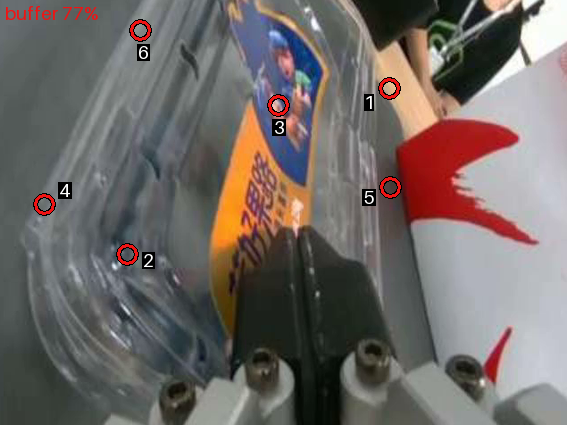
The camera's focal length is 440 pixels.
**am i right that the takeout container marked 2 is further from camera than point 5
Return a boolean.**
False

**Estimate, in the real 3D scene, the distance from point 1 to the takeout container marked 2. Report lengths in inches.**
17.8

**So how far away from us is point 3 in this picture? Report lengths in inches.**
6.9

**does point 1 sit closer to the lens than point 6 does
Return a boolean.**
False

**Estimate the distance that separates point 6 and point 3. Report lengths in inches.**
2.2

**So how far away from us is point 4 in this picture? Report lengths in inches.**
4.3

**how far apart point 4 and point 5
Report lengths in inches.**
12.4

